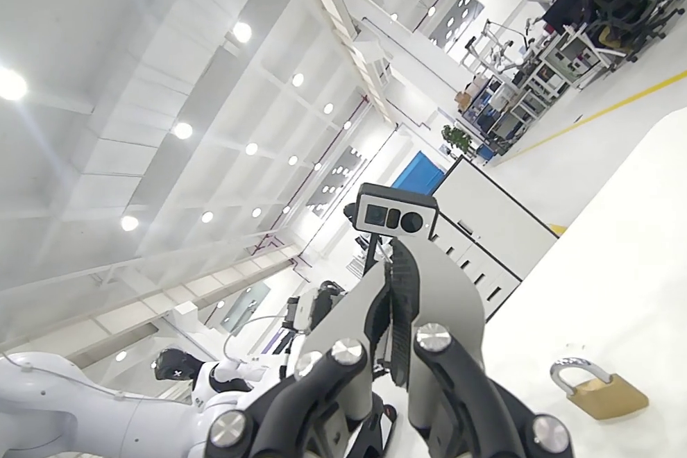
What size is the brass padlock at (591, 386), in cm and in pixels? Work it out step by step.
Real span ≈ 6.1 cm
Opposite edges: (557, 361), (629, 413)
Apparent span = √((629 - 557)² + (413 - 361)²) = 89 px
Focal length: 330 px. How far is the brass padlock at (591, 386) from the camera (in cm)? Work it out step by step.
Depth = focal length × real span / apparent span = 330 × 6.1 / 89 = 22.6 cm
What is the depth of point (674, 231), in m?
0.309
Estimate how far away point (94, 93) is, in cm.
268.0
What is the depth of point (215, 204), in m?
4.753
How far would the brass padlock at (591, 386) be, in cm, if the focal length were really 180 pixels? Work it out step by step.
Depth = focal length × real span / apparent span = 180 × 6.1 / 89 = 12.3 cm
